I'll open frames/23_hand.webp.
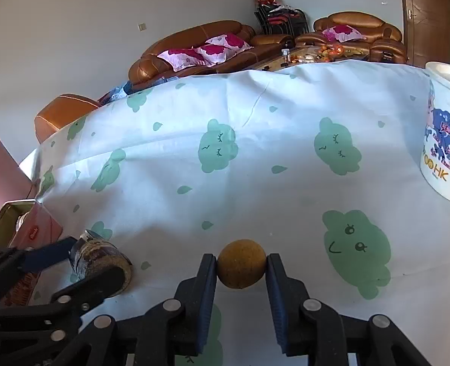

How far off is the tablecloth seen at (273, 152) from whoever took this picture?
21.8 cm

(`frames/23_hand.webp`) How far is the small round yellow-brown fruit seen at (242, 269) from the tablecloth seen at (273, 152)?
13.9 cm

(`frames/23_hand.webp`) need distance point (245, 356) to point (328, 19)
390.5 cm

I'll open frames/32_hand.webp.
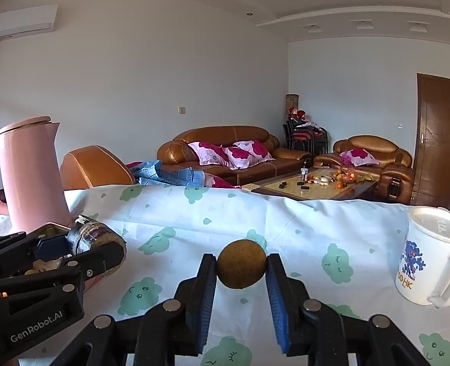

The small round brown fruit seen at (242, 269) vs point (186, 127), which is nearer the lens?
the small round brown fruit seen at (242, 269)

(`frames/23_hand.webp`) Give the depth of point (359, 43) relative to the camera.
216.3 cm

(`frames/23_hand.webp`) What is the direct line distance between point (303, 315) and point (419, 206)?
14.2 cm

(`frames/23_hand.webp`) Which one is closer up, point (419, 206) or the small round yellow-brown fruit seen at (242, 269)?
the small round yellow-brown fruit seen at (242, 269)

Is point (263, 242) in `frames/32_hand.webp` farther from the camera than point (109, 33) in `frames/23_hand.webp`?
no

